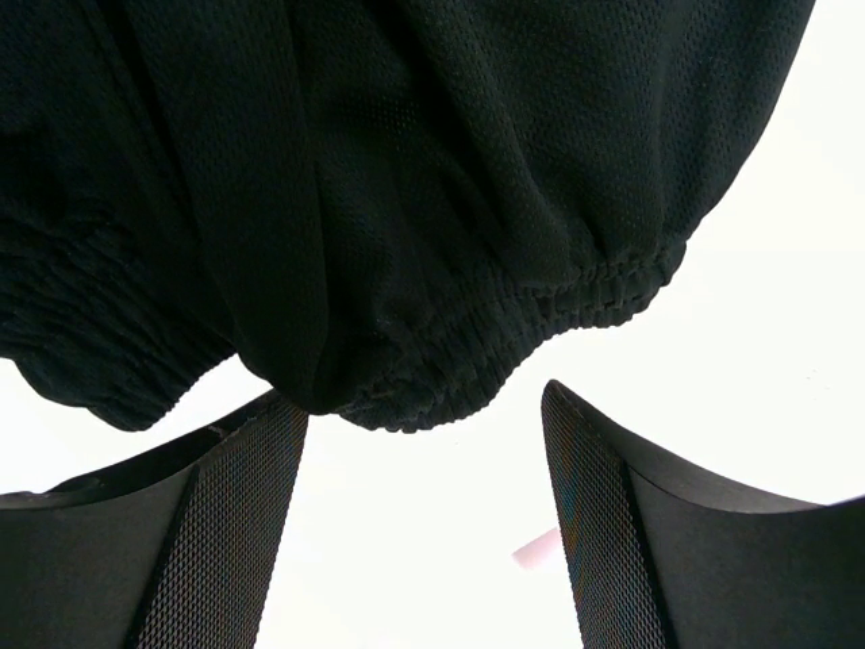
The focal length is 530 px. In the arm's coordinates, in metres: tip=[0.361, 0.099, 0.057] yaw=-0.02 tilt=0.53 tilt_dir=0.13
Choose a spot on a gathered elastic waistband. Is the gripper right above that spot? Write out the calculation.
Gathered elastic waistband: at (541, 304)
Spot straight below the gripper: (423, 388)
Gap right in the picture ≈ 0.031 m
Gap up in the picture ≈ 0.025 m
Picture right, in the arm's axes = (cos(yaw), sin(yaw)) = (cos(-0.02), sin(-0.02)) = (1.000, -0.020)
Picture up, in the arm's axes = (-sin(yaw), cos(yaw)) = (0.020, 1.000)
Move = gap right * picture right + gap up * picture up = 0.031 * (1.000, -0.020) + 0.025 * (0.020, 1.000) = (0.032, 0.024) m
New position = tip + move = (0.361, 0.099) + (0.032, 0.024) = (0.393, 0.123) m
Length of the move = sqrt(0.032^2 + 0.024^2) = 0.040 m
Lined up (within 0.02 m)? 0.040 >= 0.02, so no
